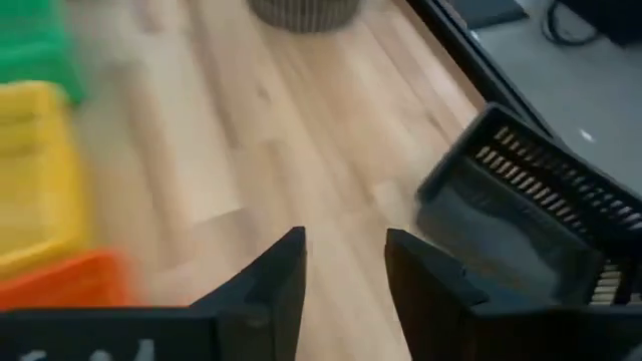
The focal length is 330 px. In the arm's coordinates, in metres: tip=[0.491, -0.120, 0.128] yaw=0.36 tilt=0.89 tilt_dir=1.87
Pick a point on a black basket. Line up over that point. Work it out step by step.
Black basket: at (525, 212)
Going straight down, the gripper lands at: (323, 307)
Gap right in the picture: about 0.170 m
Gap up in the picture: about 0.078 m
Picture right, in the arm's axes = (cos(yaw), sin(yaw)) = (cos(0.36), sin(0.36)) = (0.936, 0.352)
Picture up, in the arm's axes = (-sin(yaw), cos(yaw)) = (-0.352, 0.936)
Move = gap right * picture right + gap up * picture up = 0.170 * (0.936, 0.352) + 0.078 * (-0.352, 0.936) = (0.132, 0.133) m
New position = tip + move = (0.491, -0.120) + (0.132, 0.133) = (0.623, 0.013) m
Distance to move = sqrt(0.132^2 + 0.133^2) = 0.187 m
Lined up to begin with (within 0.02 m)? 0.187 >= 0.02, so no
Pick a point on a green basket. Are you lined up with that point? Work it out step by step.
Green basket: at (36, 44)
Going straight down, the gripper lands at: (323, 307)
Gap right in the picture: about -0.214 m
Gap up in the picture: about 0.166 m
Picture right, in the arm's axes = (cos(yaw), sin(yaw)) = (cos(0.36), sin(0.36)) = (0.936, 0.352)
Picture up, in the arm's axes = (-sin(yaw), cos(yaw)) = (-0.352, 0.936)
Move = gap right * picture right + gap up * picture up = -0.214 * (0.936, 0.352) + 0.166 * (-0.352, 0.936) = (-0.259, 0.080) m
New position = tip + move = (0.491, -0.120) + (-0.259, 0.080) = (0.232, -0.040) m
Distance to move = sqrt((-0.259)^2 + 0.080^2) = 0.271 m
Lined up (within 0.02 m)? 0.271 >= 0.02, so no
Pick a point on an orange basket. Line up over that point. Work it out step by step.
Orange basket: at (81, 282)
Going straight down, the gripper lands at: (323, 307)
Gap right in the picture: about -0.130 m
Gap up in the picture: about 0.001 m
Picture right, in the arm's axes = (cos(yaw), sin(yaw)) = (cos(0.36), sin(0.36)) = (0.936, 0.352)
Picture up, in the arm's axes = (-sin(yaw), cos(yaw)) = (-0.352, 0.936)
Move = gap right * picture right + gap up * picture up = -0.130 * (0.936, 0.352) + 0.001 * (-0.352, 0.936) = (-0.122, -0.045) m
New position = tip + move = (0.491, -0.120) + (-0.122, -0.045) = (0.369, -0.165) m
Distance to move = sqrt((-0.122)^2 + (-0.045)^2) = 0.130 m
Lined up to begin with (within 0.02 m)? 0.130 >= 0.02, so no
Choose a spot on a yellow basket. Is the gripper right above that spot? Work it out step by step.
Yellow basket: at (34, 184)
Going straight down, the gripper lands at: (323, 307)
Gap right in the picture: about -0.213 m
Gap up in the picture: about 0.079 m
Picture right, in the arm's axes = (cos(yaw), sin(yaw)) = (cos(0.36), sin(0.36)) = (0.936, 0.352)
Picture up, in the arm's axes = (-sin(yaw), cos(yaw)) = (-0.352, 0.936)
Move = gap right * picture right + gap up * picture up = -0.213 * (0.936, 0.352) + 0.079 * (-0.352, 0.936) = (-0.227, -0.001) m
New position = tip + move = (0.491, -0.120) + (-0.227, -0.001) = (0.264, -0.121) m
Distance to move = sqrt((-0.227)^2 + (-0.001)^2) = 0.227 m
Lined up (within 0.02 m)? 0.227 >= 0.02, so no
